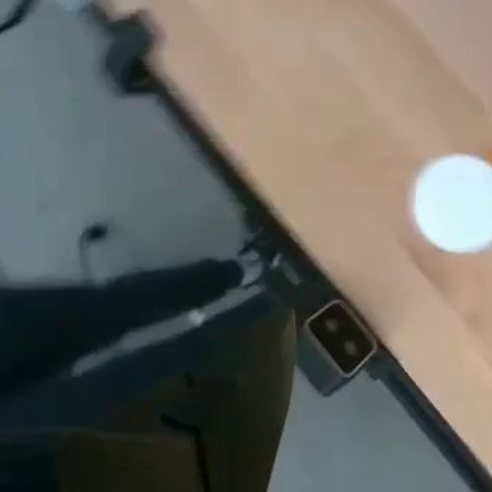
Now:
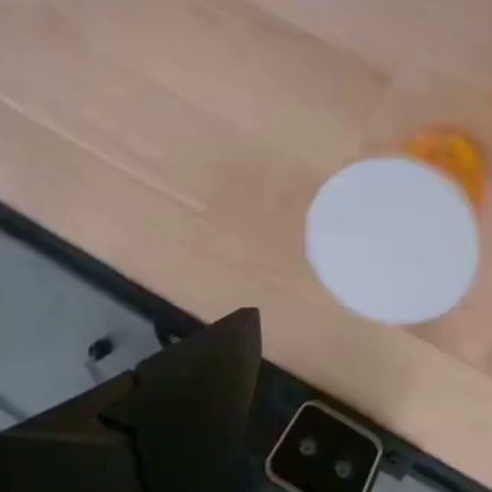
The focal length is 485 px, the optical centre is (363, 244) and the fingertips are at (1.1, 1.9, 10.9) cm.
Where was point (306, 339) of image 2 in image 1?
[353, 258]
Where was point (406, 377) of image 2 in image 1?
[408, 308]
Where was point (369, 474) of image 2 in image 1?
[362, 359]
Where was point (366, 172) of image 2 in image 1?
[467, 161]
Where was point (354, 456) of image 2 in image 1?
[358, 343]
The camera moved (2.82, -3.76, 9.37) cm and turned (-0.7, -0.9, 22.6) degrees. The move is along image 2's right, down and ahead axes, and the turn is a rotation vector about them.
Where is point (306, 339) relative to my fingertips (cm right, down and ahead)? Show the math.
Match in image 1: (353, 258)
Lens distortion: small
Without the rotation = (353, 258) rotated by (0.7, 0.9, -22.6) degrees = (365, 254)
Disparity in y = 254 - 339 = -85 px
Pixels from centre = 254 - 244 = 10 px
Depth = (focal length * move down - pixels from centre * move ahead) / disparity = (485 * (-3.76) - 10 * 9.37) / (-85) = (-1823.6 - 93.7) / (-85) = -1917.3 / (-85) = 22.6 cm
Right of the camera = (x - centre x) * depth / focal length = (306 - 363) * 22.6 / 485 = -2.7 cm
Down from the camera = (y - centre y) * depth / focal length = (339 - 244) * 22.6 / 485 = 4.4 cm
From the fingertips = (right, down, depth) - fingertips = (-2.7, 4.4, 22.6) - (1.1, 1.9, 10.9) = (-3.8, 2.5, 11.7) cm
Between the fingers? no
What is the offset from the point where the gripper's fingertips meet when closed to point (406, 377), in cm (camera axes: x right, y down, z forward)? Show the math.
Match in image 1: (408, 308)
Lens distortion: small
Without the rotation = (408, 308) rotated by (0.7, 0.9, -22.6) degrees = (435, 279)
Disparity in y = 279 - 377 = -98 px
Pixels from centre = 279 - 244 = 35 px
Depth = (focal length * move down - pixels from centre * move ahead) / disparity = (485 * (-3.76) - 35 * 9.37) / (-98) = (-1823.6 - 327.95) / (-98) = -2151.55 / (-98) = 22.0 cm
Right of the camera = (x - centre x) * depth / focal length = (406 - 363) * 22.0 / 485 = 2.0 cm
Down from the camera = (y - centre y) * depth / focal length = (377 - 244) * 22.0 / 485 = 6.0 cm
From the fingertips = (right, down, depth) - fingertips = (2.0, 6.0, 22.0) - (1.1, 1.9, 10.9) = (0.9, 4.1, 11.1) cm
Between the fingers? no
